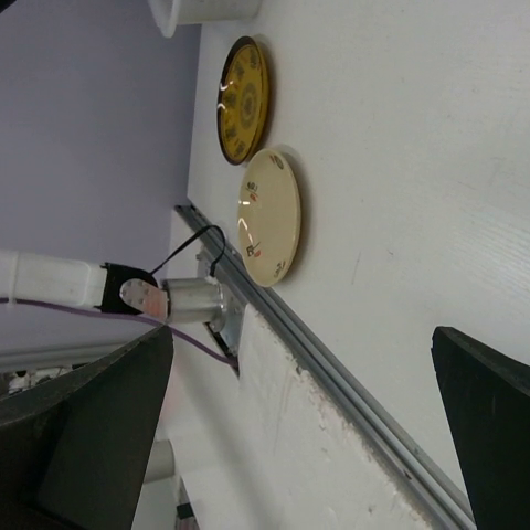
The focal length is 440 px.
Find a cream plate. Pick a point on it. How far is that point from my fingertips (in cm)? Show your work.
Where the fingertips would meet: at (299, 336), depth: about 14.9 cm
Cream plate: at (269, 199), depth: about 49.0 cm
Forward = object depth - fingertip depth = 49.0 - 14.9 = 34.1 cm
Right of the fingertips: about -3.8 cm
Down from the fingertips: about -10.1 cm
Distance = sqrt(forward^2 + right^2 + down^2) = sqrt(34.1^2 + (-3.8)^2 + (-10.1)^2) = 35.8 cm
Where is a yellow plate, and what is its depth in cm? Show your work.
Location: (242, 98)
Opposite edges: (238, 164), (248, 36)
Size in the image = sqrt((248 - 238)^2 + (164 - 36)^2) = 128 px
Actual size: about 14.8 cm
Depth = focal length * actual size / size in the image = 440 * 14.8 / 128 = 50.9 cm
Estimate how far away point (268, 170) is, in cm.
48.3
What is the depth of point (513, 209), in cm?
23.6
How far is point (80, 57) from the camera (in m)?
0.67
